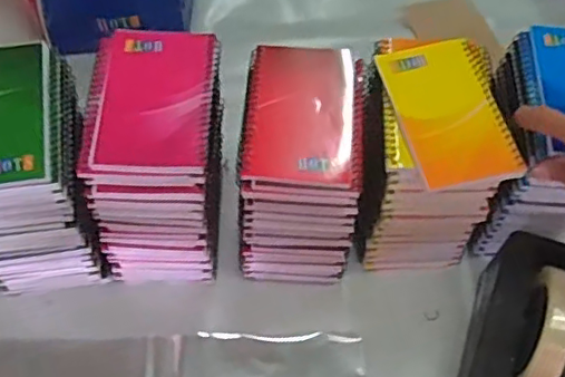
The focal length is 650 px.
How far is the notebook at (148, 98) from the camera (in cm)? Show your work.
Opposite edges: (148, 31), (148, 185)
Real span ≈ 11.8 cm
Apparent span = 185 - 31 = 154 px
Distance = focal length · real span / apparent span = 650 · 11.8 / 154 = 49.8 cm
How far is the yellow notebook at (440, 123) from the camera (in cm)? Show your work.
Opposite edges: (422, 42), (477, 184)
Real span ≈ 12.4 cm
Apparent span = √((477 - 422)² + (184 - 42)²) = 152 px
Distance = focal length · real span / apparent span = 650 · 12.4 / 152 = 53.0 cm
